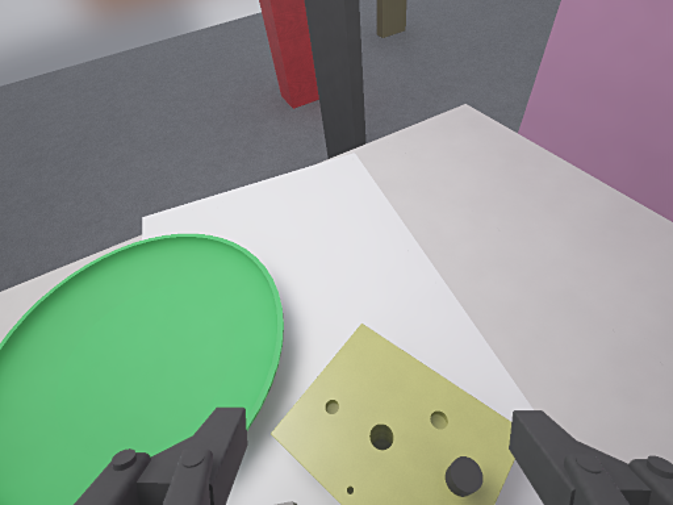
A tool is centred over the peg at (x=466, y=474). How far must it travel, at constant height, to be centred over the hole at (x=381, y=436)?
47 millimetres

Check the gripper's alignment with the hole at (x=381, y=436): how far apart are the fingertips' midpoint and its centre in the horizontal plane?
25 millimetres

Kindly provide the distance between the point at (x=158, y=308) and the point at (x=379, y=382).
233 millimetres

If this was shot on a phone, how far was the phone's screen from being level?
40 deg

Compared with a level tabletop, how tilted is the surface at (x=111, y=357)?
0 deg

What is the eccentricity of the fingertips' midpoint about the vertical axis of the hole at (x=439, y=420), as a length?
50 millimetres

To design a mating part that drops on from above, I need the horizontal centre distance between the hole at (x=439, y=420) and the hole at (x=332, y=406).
67 millimetres

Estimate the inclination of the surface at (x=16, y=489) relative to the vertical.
61 deg

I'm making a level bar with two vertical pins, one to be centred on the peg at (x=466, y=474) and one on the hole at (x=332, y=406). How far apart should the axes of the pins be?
82 millimetres

